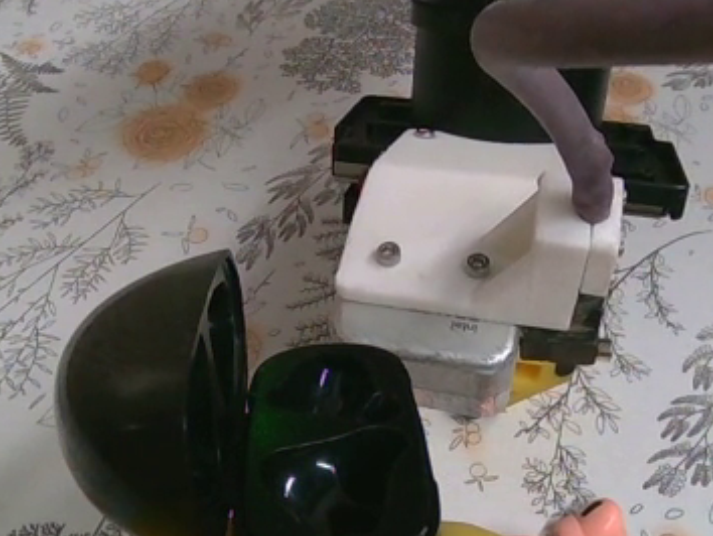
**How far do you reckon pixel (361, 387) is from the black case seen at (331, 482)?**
roughly 1.8cm

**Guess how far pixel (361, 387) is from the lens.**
roughly 9.7cm

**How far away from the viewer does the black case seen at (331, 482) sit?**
roughly 8.1cm

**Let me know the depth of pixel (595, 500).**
roughly 26.2cm

